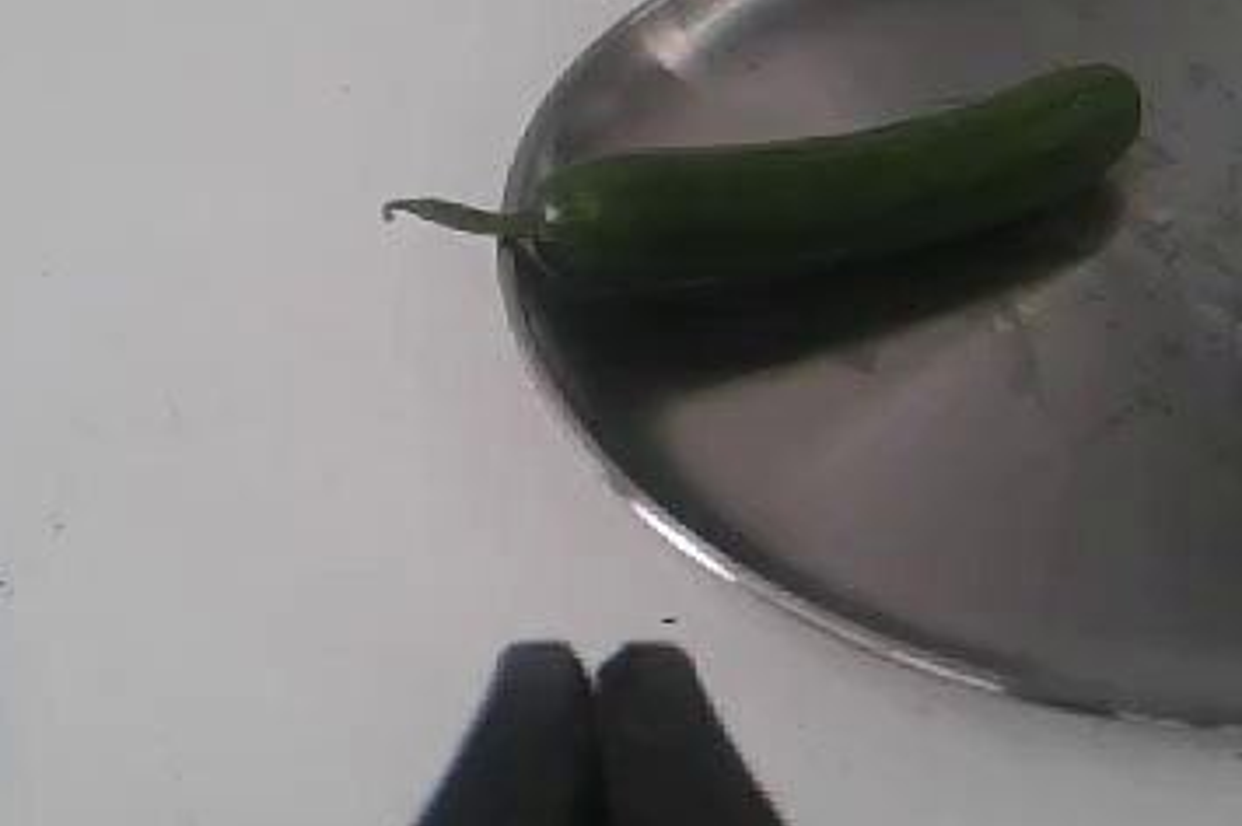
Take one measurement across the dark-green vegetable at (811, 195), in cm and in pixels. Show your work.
True span ≈ 13.9 cm
Edge pixels: (515, 252), (1137, 134)
Span in the image = √((1137 - 515)² + (252 - 134)²) = 633 px
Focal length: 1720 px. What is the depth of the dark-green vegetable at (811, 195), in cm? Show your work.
Depth = focal length × true span / span in the image = 1720 × 13.9 / 633 = 37.8 cm
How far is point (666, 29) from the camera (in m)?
0.43
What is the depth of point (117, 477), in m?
0.33
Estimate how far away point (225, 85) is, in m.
0.45
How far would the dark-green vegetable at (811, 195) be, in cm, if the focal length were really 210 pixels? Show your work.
Depth = focal length × true span / span in the image = 210 × 13.9 / 633 = 4.6 cm
